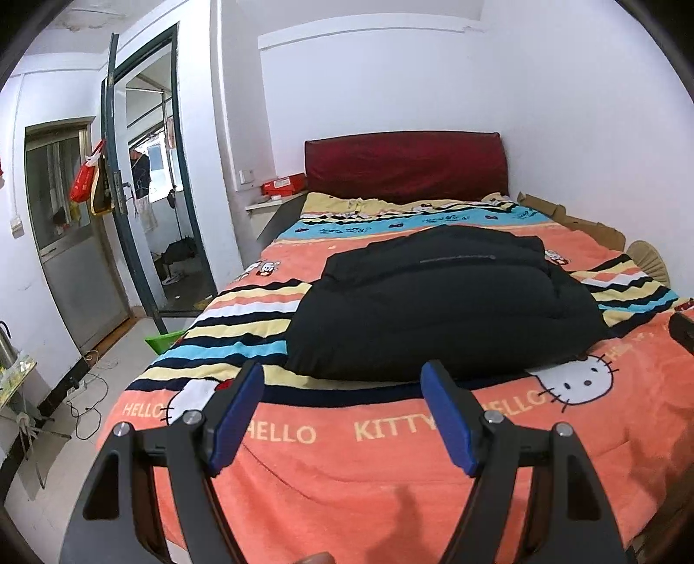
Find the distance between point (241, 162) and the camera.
140.8 centimetres
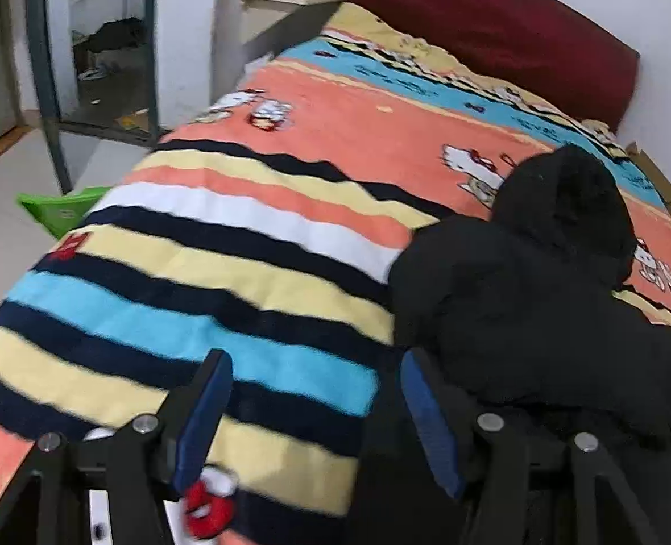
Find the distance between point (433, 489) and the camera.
19.5 centimetres
